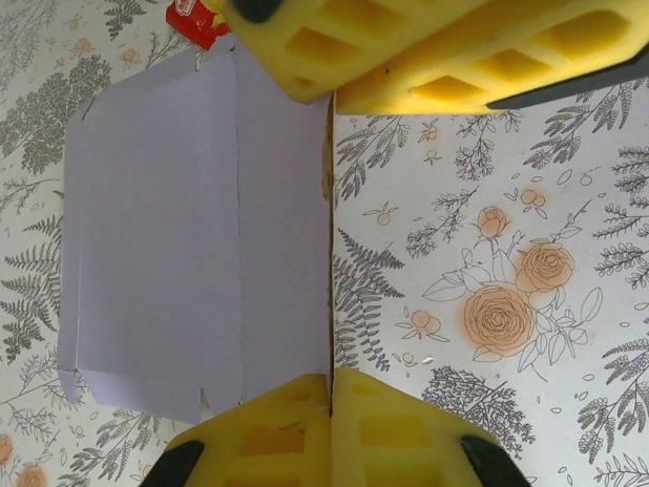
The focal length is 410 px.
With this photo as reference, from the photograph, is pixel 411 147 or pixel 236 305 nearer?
pixel 236 305

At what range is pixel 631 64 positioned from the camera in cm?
5.5

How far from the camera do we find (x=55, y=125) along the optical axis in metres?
0.362

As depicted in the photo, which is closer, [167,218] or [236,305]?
[236,305]

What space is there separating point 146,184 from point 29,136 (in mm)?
180

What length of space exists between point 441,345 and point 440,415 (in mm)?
182

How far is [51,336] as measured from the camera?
32.3 cm

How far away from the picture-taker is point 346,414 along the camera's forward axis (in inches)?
2.80

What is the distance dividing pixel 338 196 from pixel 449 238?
0.255 ft

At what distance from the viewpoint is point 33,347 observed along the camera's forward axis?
1.068ft

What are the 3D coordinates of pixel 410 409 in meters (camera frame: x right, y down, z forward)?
(0.015, 0.029, 0.072)

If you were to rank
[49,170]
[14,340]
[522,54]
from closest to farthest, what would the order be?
[522,54], [14,340], [49,170]

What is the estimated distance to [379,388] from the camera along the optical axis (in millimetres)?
81

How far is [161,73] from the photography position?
281mm

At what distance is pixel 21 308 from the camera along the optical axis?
0.336 m

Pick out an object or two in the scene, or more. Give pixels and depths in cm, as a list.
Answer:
- paper box [194,231]: 25.2 cm
- table [490,202]: 24.9 cm

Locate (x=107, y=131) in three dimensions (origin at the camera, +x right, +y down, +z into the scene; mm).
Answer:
(-165, -85, 308)

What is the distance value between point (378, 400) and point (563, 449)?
0.201m
